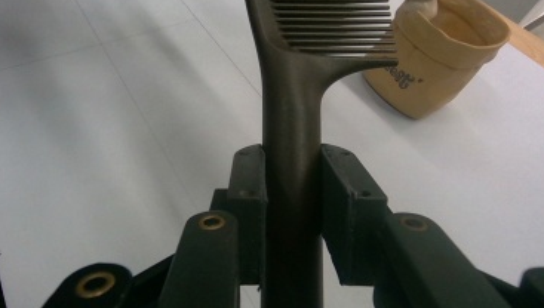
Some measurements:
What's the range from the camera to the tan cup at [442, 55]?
Roughly 9.0 in.
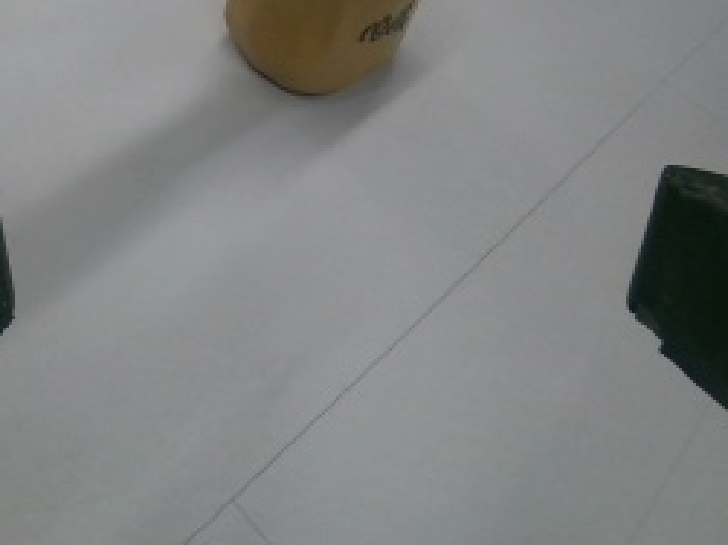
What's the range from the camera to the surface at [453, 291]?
Roughly 9.5 in.
